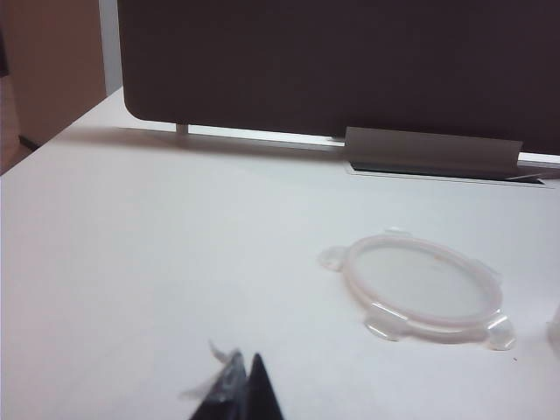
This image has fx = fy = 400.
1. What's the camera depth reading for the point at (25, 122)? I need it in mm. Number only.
2024
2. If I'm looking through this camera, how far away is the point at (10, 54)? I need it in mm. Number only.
1854
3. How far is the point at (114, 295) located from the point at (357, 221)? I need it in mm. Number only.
314
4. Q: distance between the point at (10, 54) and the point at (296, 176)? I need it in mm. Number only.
1893
